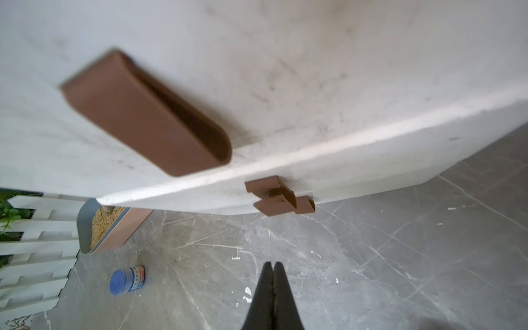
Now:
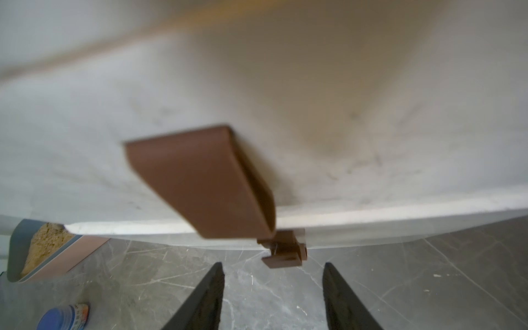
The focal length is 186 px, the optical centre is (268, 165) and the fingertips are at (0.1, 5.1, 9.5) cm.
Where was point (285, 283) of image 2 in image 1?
[299, 233]
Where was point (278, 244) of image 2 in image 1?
[268, 192]
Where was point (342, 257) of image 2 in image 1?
[351, 204]
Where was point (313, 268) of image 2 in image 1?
[323, 217]
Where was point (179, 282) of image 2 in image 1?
[209, 242]
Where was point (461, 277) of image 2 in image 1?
[479, 207]
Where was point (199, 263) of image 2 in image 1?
[222, 225]
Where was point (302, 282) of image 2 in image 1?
[314, 230]
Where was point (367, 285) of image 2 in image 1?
[377, 226]
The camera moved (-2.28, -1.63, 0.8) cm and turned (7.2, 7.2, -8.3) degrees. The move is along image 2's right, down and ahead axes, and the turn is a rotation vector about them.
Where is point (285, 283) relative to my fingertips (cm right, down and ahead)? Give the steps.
In image 1: (299, 233)
Lens distortion: small
With the camera's turn undone = (299, 233) rotated by (-7.2, -7.2, 8.3) degrees = (264, 262)
Disparity in x = 264 - 285 = -21 px
Pixels from centre = 264 - 268 = -4 px
Depth = (focal length * move right - pixels from centre * move ahead) / disparity = (186 * (-2.28) - (-4) * 0.8) / (-21) = (-424.08 - (-3.2)) / (-21) = -420.88 / (-21) = 20.0 cm
Right of the camera ≈ 1.9 cm
Down from the camera ≈ 11.9 cm
Offset = (right, down, depth) - fingertips = (1.9, 11.9, 20.0) - (0.1, 5.1, 9.5) = (1.8, 6.8, 10.5) cm
Is that point where the fingertips would close? no
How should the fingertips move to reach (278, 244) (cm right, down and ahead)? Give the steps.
In image 1: (268, 192)
Lens distortion: small
With the camera's turn undone = (268, 192) rotated by (-7.2, -7.2, 8.3) degrees = (238, 215)
Disparity in x = 238 - 278 = -40 px
Pixels from centre = 238 - 268 = -30 px
Depth = (focal length * move right - pixels from centre * move ahead) / disparity = (186 * (-2.28) - (-30) * 0.8) / (-40) = (-424.08 - (-24)) / (-40) = -400.08 / (-40) = 10.0 cm
Right of the camera ≈ 0.6 cm
Down from the camera ≈ 3.9 cm
Offset = (right, down, depth) - fingertips = (0.6, 3.9, 10.0) - (0.1, 5.1, 9.5) = (0.5, -1.2, 0.5) cm
Is that point where the fingertips would close? maybe
